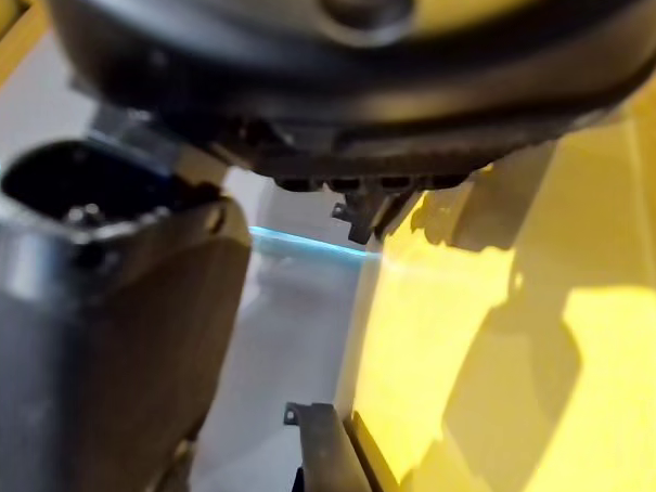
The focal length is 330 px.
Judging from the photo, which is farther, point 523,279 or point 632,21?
point 523,279

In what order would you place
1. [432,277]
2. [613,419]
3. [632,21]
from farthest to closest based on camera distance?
[432,277]
[613,419]
[632,21]

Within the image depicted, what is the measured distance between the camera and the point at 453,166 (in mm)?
73

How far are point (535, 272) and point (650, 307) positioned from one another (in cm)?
3.2

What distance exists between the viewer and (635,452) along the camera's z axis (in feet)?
0.202

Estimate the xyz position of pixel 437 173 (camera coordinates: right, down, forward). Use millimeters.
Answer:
(26, -17, 76)

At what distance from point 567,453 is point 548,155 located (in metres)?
0.085

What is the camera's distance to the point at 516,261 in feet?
0.341

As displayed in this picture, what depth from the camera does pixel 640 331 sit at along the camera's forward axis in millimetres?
67

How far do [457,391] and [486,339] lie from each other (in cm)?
2.8

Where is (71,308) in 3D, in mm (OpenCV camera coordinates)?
(-32, 8, 41)

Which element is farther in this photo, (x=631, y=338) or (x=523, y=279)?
(x=523, y=279)

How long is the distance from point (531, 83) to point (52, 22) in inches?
2.70

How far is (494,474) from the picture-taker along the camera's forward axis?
0.312ft

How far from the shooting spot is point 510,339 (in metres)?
0.102

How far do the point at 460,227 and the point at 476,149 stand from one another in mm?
94

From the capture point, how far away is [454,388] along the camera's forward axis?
12.4 centimetres

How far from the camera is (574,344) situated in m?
0.082

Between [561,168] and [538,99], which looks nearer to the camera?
[538,99]

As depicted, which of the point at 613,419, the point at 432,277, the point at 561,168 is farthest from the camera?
the point at 432,277

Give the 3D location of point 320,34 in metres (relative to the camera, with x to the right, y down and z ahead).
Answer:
(-0.001, -0.028, 0.044)

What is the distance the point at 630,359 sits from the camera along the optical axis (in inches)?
2.65

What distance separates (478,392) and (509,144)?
8.9cm
